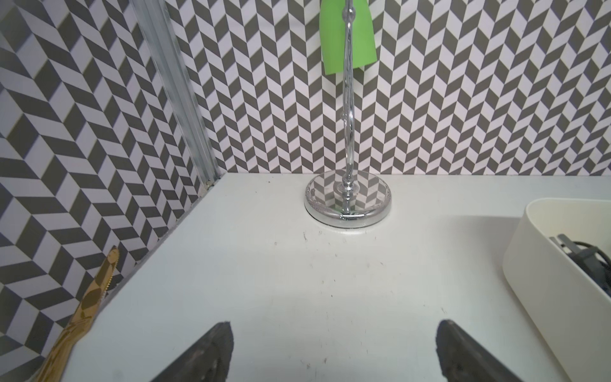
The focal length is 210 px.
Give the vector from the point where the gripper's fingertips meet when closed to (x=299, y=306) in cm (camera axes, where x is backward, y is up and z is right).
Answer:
(-13.2, -5.6, -1.8)

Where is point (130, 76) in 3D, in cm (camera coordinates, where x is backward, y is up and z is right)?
(-33.8, 18.1, -29.4)

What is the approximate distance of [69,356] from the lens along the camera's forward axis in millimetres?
198

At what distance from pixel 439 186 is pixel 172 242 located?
0.47 meters

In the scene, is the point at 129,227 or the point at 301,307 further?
the point at 129,227

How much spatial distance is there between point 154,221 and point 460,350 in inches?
17.97

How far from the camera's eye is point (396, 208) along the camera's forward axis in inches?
14.30

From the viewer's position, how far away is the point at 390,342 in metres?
0.20

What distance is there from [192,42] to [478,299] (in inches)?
21.98

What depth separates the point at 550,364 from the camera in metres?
0.18

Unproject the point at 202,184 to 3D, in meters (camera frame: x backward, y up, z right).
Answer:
(-0.502, 0.030, -0.269)

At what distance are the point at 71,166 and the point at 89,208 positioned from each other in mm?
53

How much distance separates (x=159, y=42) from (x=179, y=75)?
50mm

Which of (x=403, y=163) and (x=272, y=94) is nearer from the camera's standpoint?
(x=272, y=94)

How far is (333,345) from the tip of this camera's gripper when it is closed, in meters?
0.13

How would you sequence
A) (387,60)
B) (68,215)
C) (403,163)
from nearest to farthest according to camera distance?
1. (68,215)
2. (387,60)
3. (403,163)

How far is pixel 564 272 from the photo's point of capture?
174 mm

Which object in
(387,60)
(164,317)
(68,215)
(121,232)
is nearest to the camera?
(164,317)

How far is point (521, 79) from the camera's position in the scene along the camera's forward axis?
0.38 m

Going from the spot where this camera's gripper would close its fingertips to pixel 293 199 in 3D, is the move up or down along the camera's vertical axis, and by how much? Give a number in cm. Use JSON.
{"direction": "up", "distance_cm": 4.9}

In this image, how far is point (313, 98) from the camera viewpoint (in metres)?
0.42

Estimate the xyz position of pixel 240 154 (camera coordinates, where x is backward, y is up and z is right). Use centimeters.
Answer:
(-49.1, 9.6, -17.4)

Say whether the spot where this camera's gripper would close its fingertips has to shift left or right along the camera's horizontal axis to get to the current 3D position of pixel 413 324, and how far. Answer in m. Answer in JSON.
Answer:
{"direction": "right", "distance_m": 0.094}

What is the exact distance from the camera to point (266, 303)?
0.756ft

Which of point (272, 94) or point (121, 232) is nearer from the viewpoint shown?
point (121, 232)

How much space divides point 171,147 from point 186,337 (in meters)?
0.35

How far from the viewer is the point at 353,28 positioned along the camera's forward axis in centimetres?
29.8
